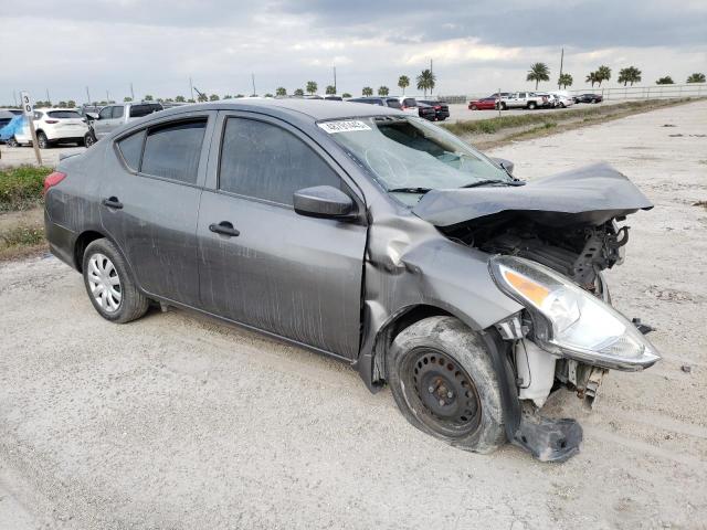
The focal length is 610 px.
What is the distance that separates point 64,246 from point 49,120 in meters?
20.2

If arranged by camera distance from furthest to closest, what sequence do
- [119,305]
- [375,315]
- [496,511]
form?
[119,305], [375,315], [496,511]

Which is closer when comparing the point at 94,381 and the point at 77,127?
the point at 94,381

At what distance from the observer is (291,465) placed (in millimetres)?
2959

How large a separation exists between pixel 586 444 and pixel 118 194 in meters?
3.43

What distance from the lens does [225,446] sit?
123 inches

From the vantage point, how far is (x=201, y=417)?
341 centimetres

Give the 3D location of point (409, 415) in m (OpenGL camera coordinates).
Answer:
(0.30, -0.80, -3.22)

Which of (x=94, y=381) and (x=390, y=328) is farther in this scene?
(x=94, y=381)

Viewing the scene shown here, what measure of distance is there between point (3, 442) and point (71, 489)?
668 mm

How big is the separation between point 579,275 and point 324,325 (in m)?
1.38

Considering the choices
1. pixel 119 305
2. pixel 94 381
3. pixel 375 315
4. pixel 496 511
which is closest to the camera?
pixel 496 511

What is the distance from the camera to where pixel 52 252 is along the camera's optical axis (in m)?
5.14

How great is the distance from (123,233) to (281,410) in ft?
5.99

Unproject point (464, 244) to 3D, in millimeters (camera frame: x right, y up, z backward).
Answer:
(547, 101, -2990)

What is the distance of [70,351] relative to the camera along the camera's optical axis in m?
4.30

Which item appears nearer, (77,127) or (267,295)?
(267,295)

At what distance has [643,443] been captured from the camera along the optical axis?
307 cm

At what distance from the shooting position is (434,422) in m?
3.12

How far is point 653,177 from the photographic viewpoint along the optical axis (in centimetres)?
1189

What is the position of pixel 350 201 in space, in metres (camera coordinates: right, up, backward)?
(-0.01, 0.32, -3.10)

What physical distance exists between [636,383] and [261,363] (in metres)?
2.35

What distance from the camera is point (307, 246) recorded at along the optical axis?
10.8 ft
